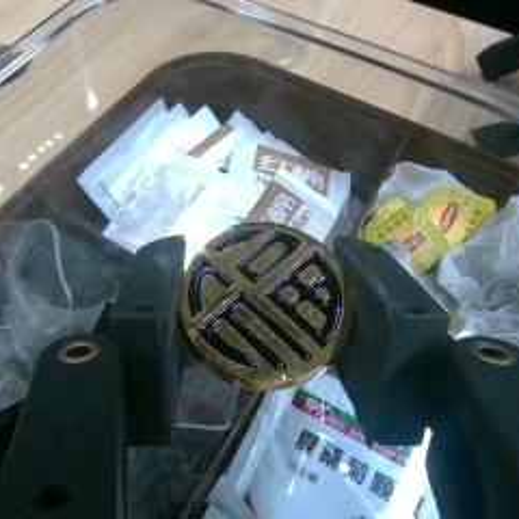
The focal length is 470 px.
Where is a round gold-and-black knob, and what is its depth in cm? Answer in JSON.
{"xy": [264, 303], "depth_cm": 9.3}
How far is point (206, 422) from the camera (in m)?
0.157
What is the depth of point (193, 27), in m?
0.368
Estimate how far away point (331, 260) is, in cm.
9.7
